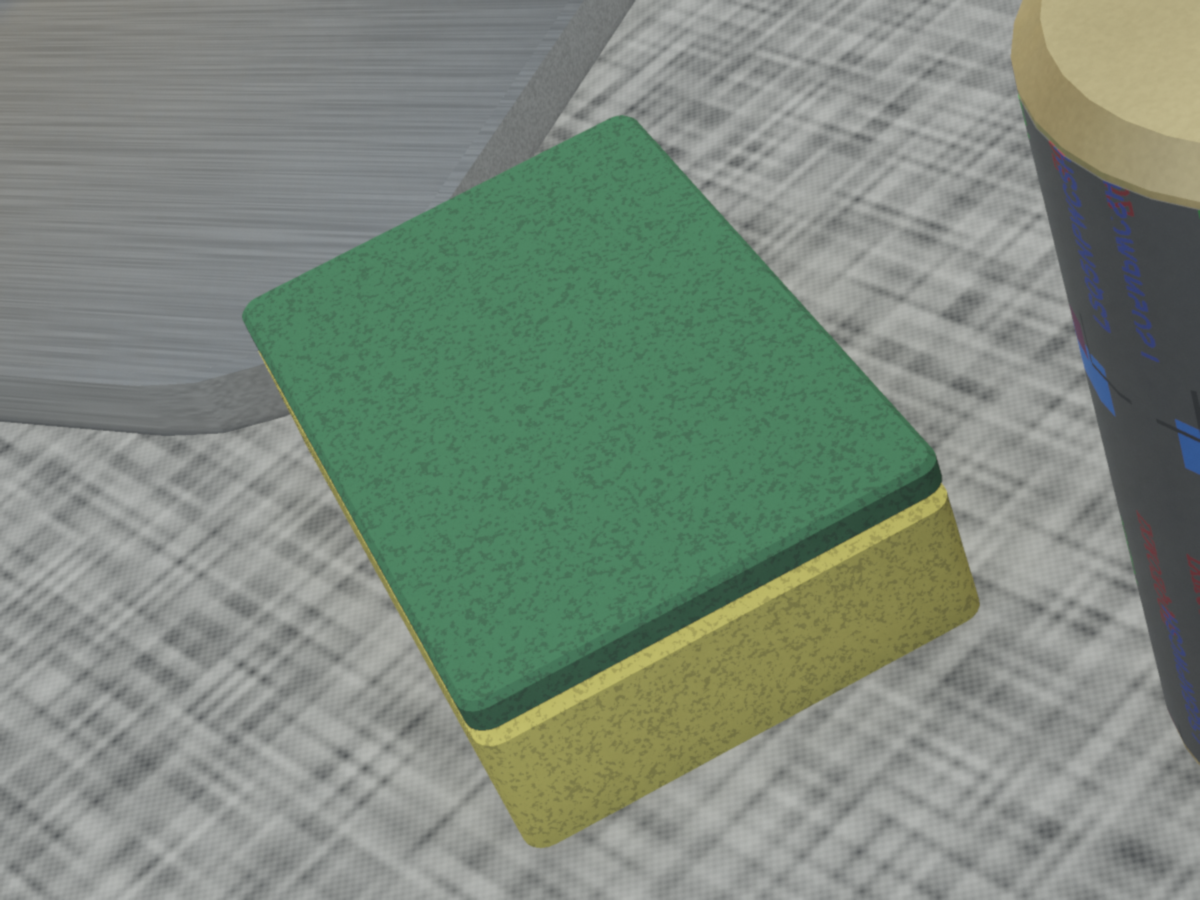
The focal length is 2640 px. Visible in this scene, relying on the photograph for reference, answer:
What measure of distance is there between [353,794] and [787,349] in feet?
0.298

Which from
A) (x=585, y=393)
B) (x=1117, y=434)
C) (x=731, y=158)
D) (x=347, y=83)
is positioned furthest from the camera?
(x=347, y=83)

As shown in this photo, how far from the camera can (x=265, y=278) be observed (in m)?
0.489

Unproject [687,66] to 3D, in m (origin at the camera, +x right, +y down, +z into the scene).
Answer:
(0.017, -0.073, 0.504)

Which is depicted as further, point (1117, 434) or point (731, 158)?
point (731, 158)

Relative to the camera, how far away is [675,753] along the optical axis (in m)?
0.366

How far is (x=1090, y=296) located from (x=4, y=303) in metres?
0.278

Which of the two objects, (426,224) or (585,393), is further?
(426,224)

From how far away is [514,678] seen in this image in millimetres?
349

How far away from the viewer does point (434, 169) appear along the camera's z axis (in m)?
0.499

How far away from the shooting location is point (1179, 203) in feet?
0.862

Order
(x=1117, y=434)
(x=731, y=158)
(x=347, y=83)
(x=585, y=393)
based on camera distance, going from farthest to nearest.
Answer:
(x=347, y=83), (x=731, y=158), (x=585, y=393), (x=1117, y=434)

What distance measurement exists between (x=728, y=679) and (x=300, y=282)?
0.372 ft

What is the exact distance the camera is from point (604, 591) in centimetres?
35.6

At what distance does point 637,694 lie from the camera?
357 millimetres

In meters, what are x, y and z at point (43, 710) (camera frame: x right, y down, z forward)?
(-0.089, 0.042, 0.423)

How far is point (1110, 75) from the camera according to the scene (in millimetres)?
274

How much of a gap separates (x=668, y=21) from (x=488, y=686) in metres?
0.206

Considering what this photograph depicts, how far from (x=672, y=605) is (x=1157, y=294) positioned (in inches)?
3.84

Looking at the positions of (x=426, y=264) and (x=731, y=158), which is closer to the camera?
(x=426, y=264)

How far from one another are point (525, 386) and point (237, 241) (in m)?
0.125

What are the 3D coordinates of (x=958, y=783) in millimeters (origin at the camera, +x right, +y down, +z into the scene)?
(48, 45, 355)

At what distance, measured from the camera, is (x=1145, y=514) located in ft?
1.012
